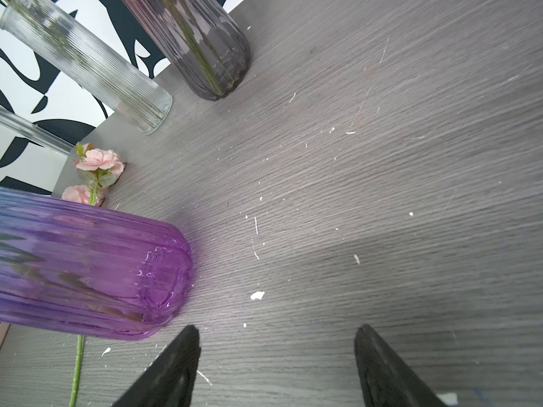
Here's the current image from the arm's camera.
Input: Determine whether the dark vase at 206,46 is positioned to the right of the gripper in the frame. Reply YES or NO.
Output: NO
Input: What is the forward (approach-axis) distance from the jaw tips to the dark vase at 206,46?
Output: ~0.248 m
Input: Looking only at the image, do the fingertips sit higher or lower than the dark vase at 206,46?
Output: lower
